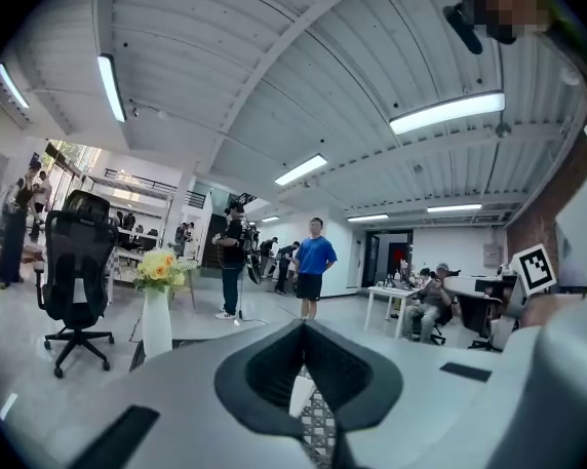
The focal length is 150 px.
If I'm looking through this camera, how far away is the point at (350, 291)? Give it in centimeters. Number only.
496

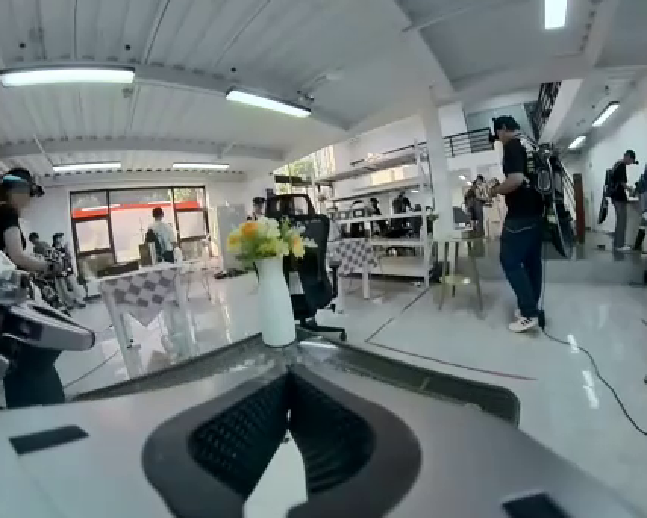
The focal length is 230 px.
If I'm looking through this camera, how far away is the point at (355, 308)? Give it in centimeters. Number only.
258

